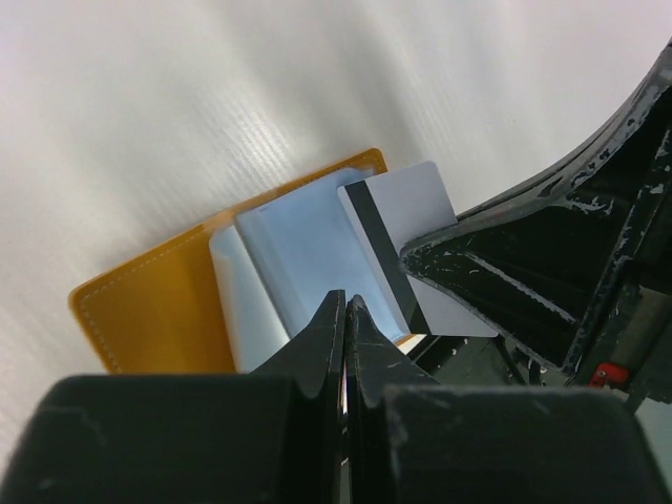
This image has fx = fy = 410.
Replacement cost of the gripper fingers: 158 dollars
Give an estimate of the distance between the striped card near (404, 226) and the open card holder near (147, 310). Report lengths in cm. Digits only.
11.6
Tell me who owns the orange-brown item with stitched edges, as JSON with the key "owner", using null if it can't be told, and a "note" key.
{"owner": null, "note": "The photo doesn't show who owns it."}
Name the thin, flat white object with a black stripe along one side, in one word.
Card
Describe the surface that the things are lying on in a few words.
A smooth, pale whitish surface
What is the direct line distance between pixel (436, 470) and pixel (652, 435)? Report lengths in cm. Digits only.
42.4
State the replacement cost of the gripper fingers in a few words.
158 dollars
